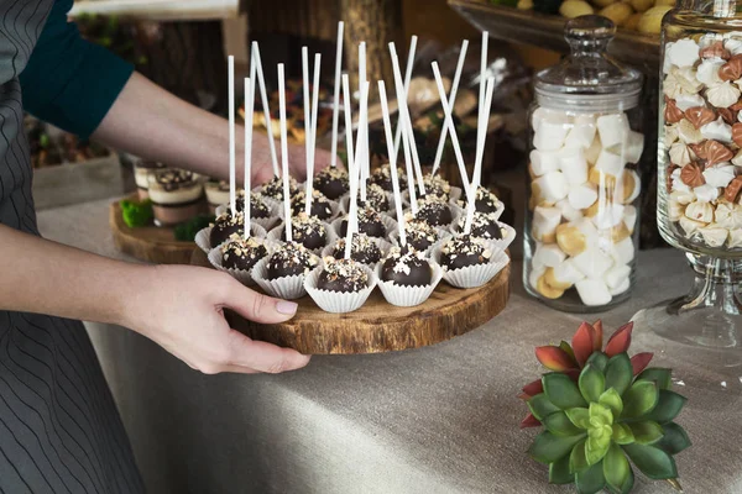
[INFO] breadth of the glass jar of marshmallow @ x=583, y=175: 10 cm.
[INFO] estimated depth of the white lollipop stick @ x=285, y=152: 123 cm.
[INFO] depth reading for the glass jar of marshmallow @ x=583, y=175: 127 cm.
[INFO] measured depth of the jar lid @ x=589, y=68: 127 cm.
[INFO] max-extent winner the white paper cupcake liner @ x=474, y=271 vs the white lollipop stick @ x=285, y=152: The white lollipop stick.
